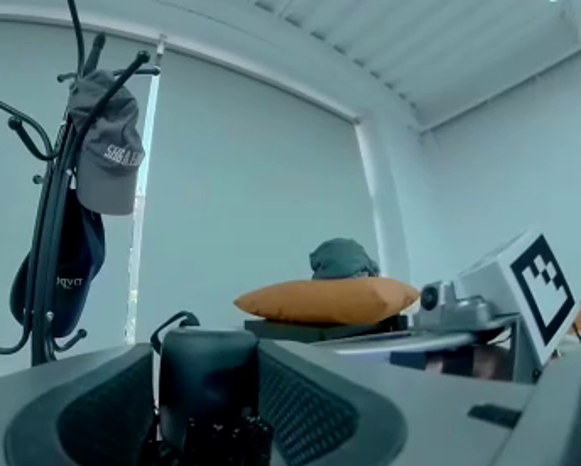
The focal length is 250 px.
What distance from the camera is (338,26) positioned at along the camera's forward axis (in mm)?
1649

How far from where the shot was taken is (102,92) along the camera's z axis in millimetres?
329

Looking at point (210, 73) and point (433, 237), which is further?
point (433, 237)

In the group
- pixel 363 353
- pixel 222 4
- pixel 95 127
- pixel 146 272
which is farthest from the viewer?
pixel 222 4

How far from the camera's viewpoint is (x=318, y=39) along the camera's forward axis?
69.00 inches

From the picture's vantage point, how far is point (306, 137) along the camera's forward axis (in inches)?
70.22

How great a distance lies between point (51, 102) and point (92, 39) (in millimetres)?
513

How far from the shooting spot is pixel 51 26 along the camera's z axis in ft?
2.424

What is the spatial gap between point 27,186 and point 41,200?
694mm

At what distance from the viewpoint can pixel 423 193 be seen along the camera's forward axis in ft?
7.953

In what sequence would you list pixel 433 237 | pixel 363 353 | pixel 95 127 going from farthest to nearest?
pixel 433 237 → pixel 95 127 → pixel 363 353

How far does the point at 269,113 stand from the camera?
160.3cm

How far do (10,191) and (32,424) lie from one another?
3.752 ft

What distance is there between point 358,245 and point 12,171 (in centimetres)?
133.7

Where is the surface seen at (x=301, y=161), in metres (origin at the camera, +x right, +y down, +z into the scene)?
(0.083, -0.469, 1.683)

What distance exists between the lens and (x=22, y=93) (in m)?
0.636

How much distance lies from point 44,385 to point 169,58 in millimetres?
1707

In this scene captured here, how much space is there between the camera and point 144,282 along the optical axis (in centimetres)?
89.9

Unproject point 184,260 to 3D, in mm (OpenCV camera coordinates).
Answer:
(-452, 126, 1036)

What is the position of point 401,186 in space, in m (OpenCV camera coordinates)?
(0.919, -0.370, 2.139)

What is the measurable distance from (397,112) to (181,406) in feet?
9.590

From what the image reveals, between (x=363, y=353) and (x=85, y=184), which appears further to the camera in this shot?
(x=85, y=184)

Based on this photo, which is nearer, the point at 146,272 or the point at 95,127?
the point at 95,127
